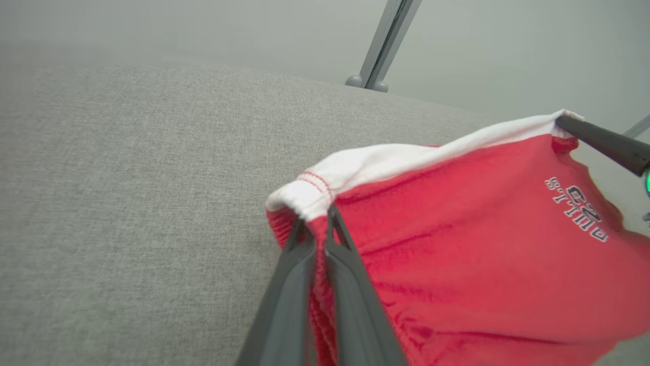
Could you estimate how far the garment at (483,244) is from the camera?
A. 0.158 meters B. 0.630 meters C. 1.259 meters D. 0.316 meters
A.
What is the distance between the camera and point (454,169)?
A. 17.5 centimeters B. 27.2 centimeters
A.
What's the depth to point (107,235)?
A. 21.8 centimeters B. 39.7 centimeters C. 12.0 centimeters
C.
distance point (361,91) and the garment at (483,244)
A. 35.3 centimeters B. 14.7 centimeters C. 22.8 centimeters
C.
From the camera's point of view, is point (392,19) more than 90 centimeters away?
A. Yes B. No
B.
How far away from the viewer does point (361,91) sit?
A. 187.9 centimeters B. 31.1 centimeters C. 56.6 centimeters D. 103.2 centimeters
B.
